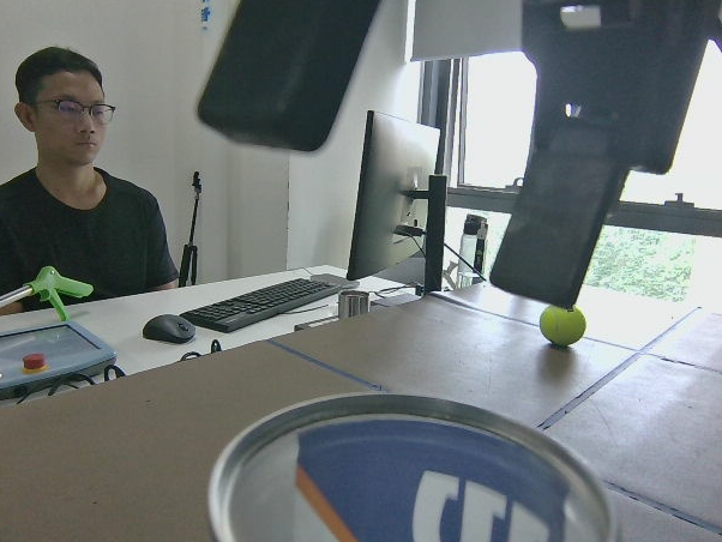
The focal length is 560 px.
How much distance lies between pixel x=673, y=314 and the operator @ x=70, y=205, point to point?
Answer: Approx. 134.3 cm.
